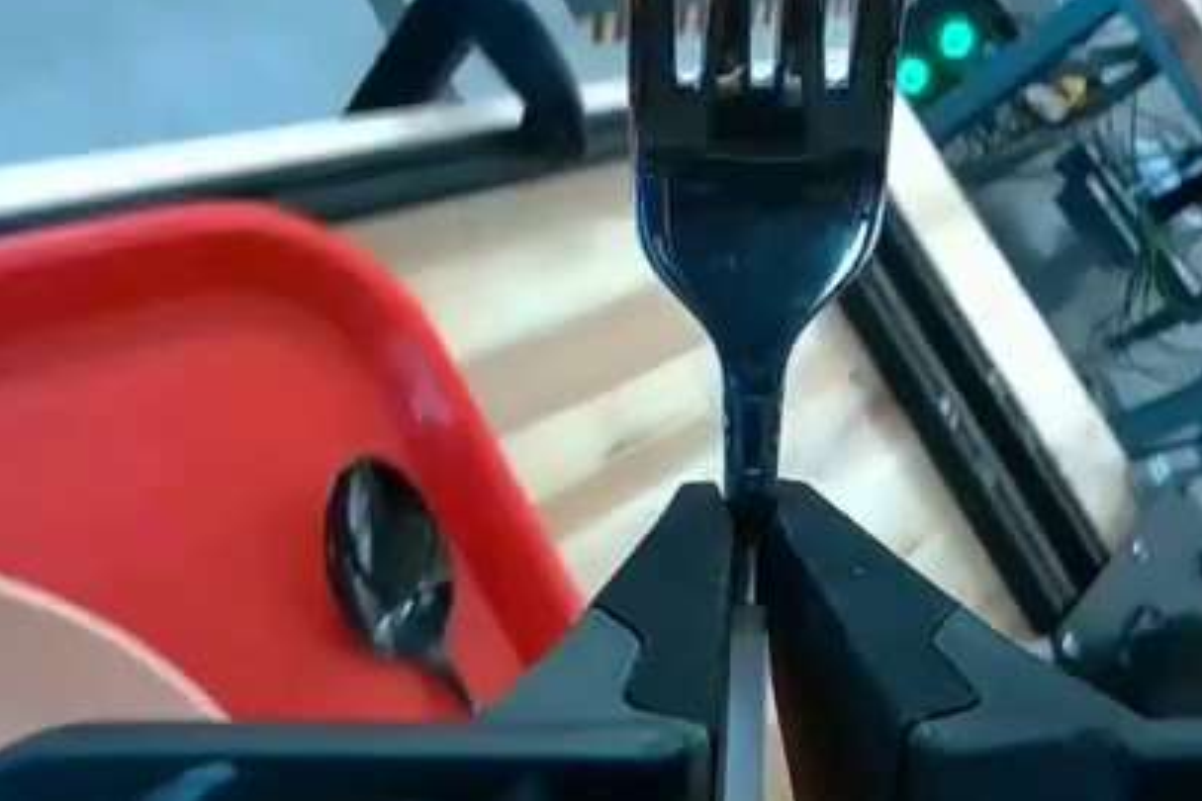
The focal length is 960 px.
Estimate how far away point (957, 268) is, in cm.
59.2
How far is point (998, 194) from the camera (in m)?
2.230
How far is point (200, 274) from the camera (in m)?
0.308
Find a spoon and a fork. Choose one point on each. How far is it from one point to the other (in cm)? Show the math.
Spoon: pixel (384, 547), depth ≈ 29.1 cm
Fork: pixel (761, 146), depth ≈ 9.6 cm
Offset across the image ≈ 12.2 cm
Depth offset = 29.1 - 9.6 = 19.5 cm
Straight-line distance = √(offset across the image² + depth offset²) = √(12.2² + 19.5²) = 23.0 cm
